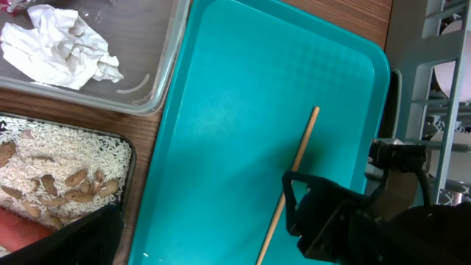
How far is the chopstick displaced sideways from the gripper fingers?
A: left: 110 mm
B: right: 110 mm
B
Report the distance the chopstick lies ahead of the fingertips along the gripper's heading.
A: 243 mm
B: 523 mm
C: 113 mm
A
